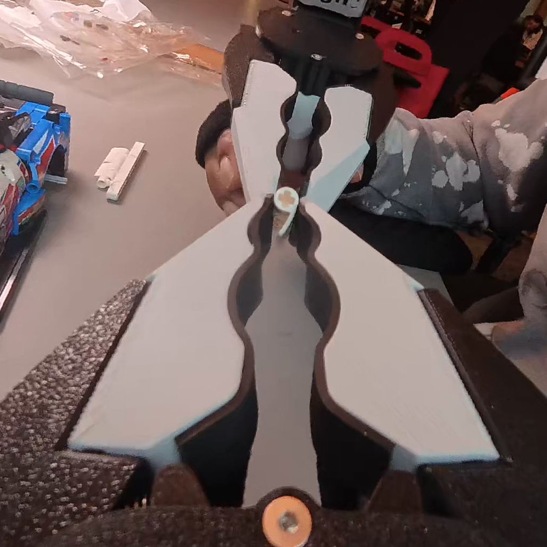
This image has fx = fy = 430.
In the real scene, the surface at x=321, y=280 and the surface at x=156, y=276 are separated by 4 cm, point to point.
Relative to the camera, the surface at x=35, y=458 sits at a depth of 6 cm.
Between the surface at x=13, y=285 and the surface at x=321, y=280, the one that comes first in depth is the surface at x=321, y=280.
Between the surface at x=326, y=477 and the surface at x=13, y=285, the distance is 19 cm.
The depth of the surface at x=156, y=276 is 10 cm.
